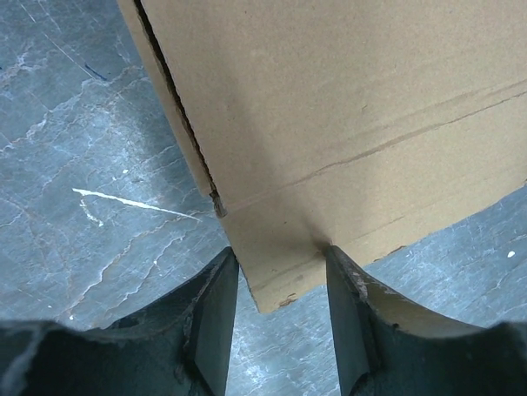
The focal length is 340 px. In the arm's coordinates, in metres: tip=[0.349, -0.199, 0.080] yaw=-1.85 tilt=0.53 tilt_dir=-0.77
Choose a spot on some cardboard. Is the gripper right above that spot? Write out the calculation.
Cardboard: pixel (356, 125)
Where the gripper would land: (278, 252)
Gap right in the picture ≈ 0.029 m
Gap up in the picture ≈ 0.055 m
Picture right, in the arm's axes = (cos(yaw), sin(yaw)) = (cos(-1.85), sin(-1.85)) = (-0.276, -0.961)
Picture up, in the arm's axes = (-sin(yaw), cos(yaw)) = (0.961, -0.276)
Move = gap right * picture right + gap up * picture up = 0.029 * (-0.276, -0.961) + 0.055 * (0.961, -0.276) = (0.045, -0.043) m
Target = tip + move = (0.349, -0.199) + (0.045, -0.043) = (0.394, -0.242) m
Distance to move = sqrt(0.045^2 + (-0.043)^2) = 0.062 m
Lined up (within 0.02 m)? 0.062 >= 0.02, so no
